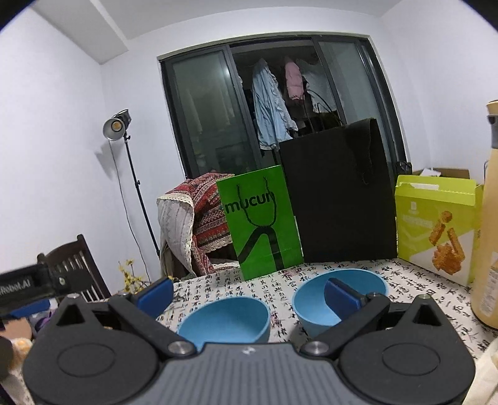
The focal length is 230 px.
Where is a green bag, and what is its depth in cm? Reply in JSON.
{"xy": [261, 224], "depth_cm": 60.1}
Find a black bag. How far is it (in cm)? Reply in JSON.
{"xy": [339, 193], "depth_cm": 52.3}
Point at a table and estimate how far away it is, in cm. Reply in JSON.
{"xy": [405, 274], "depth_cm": 41.4}
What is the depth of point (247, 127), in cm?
201.3
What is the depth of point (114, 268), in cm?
146.0
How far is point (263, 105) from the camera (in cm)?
252.5
